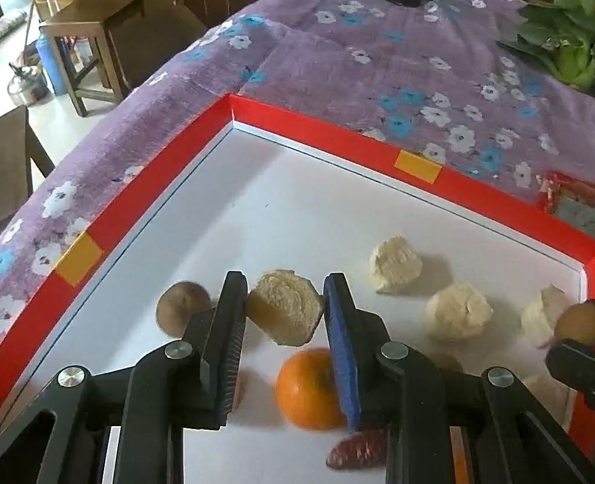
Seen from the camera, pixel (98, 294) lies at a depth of 16 centimeters.
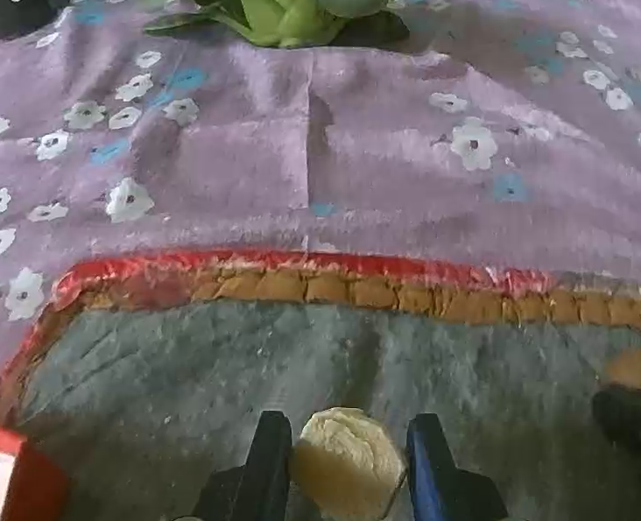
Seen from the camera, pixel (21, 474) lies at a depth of 12 centimeters.
